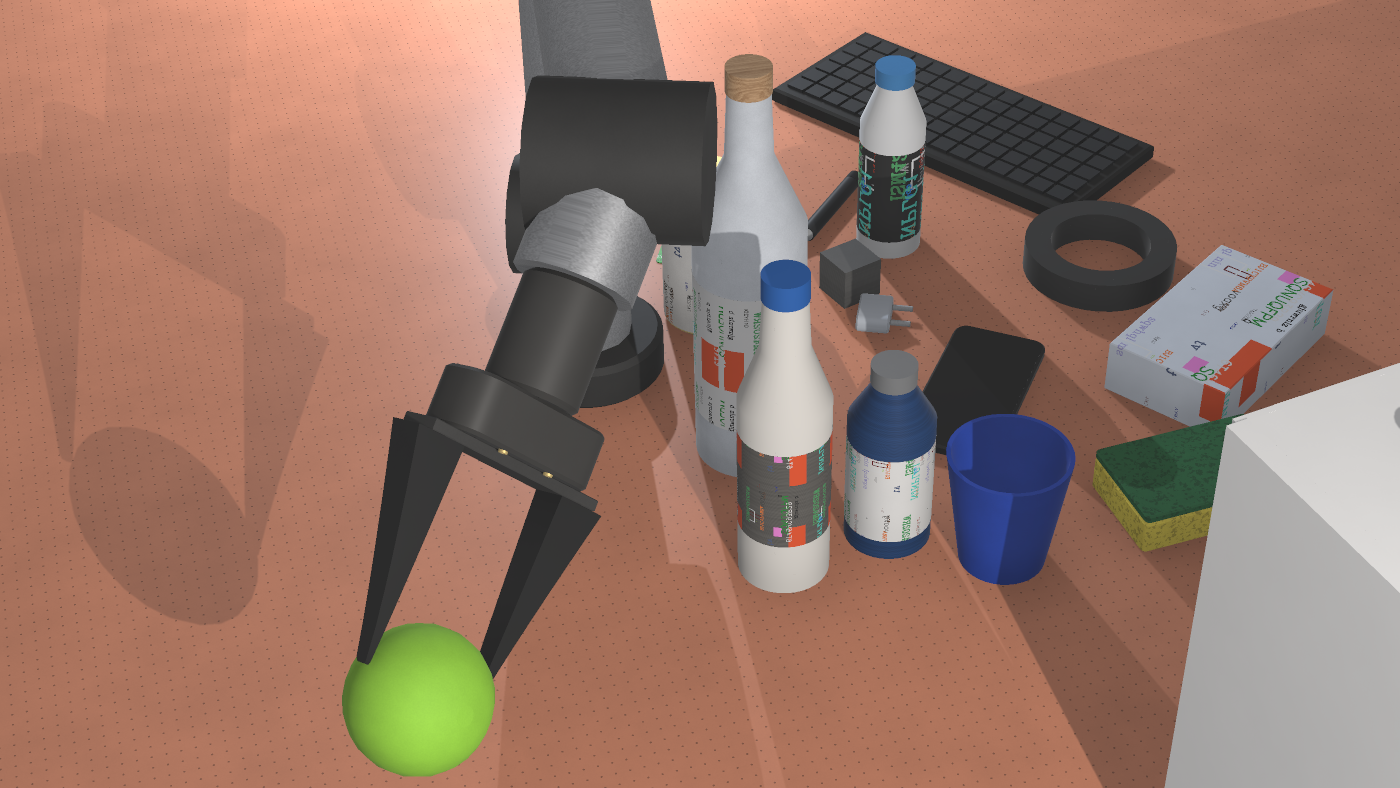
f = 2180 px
Q: Please tell me whether the keyboard at (975, 127) or the phone at (980, 378) is farther from the camera.
A: the keyboard
Q: How far are the bottle at (890, 461) and the keyboard at (975, 127) from each other (feet)?
A: about 1.7 ft
Q: Determine whether the bottle at (890, 461) is positioned at a distance of less than 3.5 ft from the camera.
A: no
Q: Between pixel (1139, 729) and pixel (1230, 338), how much farther out is the latter (feet)?
A: about 0.8 ft
Q: closest to cam between pixel (529, 291) and pixel (1145, 491)?
A: pixel (529, 291)
Q: What is the depth value of pixel (213, 504) (feet)?
A: about 4.9 ft
